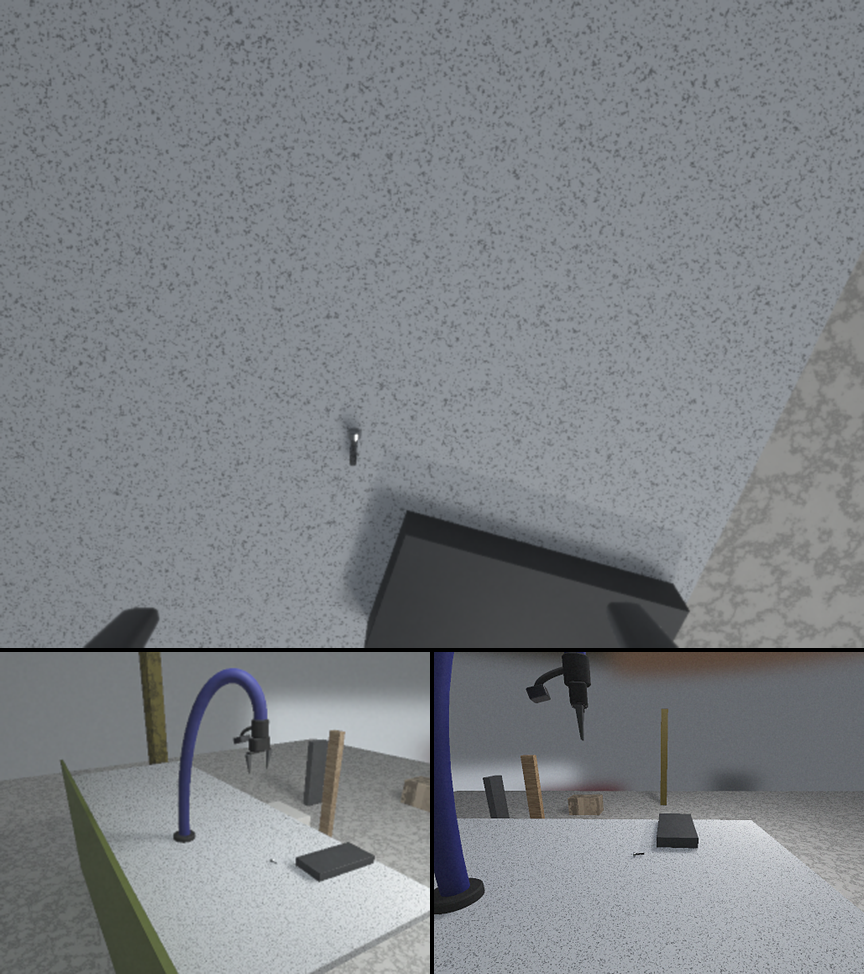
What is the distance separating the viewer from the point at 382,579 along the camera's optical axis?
17.97 inches

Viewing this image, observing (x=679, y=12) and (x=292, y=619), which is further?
(x=292, y=619)

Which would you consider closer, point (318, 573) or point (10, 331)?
point (10, 331)

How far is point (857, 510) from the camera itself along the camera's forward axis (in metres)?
1.241

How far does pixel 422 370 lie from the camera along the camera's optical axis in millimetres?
408

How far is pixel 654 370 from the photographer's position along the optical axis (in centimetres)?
40.8

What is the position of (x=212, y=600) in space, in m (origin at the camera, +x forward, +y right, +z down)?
(0.464, -0.194, 0.244)

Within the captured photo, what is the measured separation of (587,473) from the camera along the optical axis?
43.2 cm

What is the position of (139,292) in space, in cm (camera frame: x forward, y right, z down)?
(39.1, -21.7, -2.4)

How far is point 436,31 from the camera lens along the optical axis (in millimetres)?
345

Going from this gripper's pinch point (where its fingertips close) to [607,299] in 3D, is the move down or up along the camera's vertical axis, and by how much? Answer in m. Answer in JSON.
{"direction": "up", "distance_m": 0.076}

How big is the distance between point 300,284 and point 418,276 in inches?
3.48

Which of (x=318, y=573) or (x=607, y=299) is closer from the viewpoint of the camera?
(x=607, y=299)

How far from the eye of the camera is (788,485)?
1222 mm

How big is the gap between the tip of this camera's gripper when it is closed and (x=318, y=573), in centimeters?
39.7

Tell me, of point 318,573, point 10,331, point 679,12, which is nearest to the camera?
point 679,12

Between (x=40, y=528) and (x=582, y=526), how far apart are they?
45.8cm

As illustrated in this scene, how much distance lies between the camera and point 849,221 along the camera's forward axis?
37.9 centimetres

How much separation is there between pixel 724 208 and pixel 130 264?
0.432 meters

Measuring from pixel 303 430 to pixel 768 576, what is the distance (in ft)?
4.524

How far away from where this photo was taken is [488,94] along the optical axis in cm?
35.5

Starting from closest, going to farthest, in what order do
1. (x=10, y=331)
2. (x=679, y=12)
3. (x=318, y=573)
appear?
1. (x=679, y=12)
2. (x=10, y=331)
3. (x=318, y=573)

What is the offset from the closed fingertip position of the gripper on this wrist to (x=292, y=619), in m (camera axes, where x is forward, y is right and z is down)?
(0.365, -0.115, 0.206)

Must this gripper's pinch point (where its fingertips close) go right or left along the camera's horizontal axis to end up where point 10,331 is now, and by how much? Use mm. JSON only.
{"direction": "left", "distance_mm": 310}

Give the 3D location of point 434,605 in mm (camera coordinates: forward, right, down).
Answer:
(428, 2, 229)

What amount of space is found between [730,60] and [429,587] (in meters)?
0.442

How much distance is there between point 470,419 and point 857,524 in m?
1.349
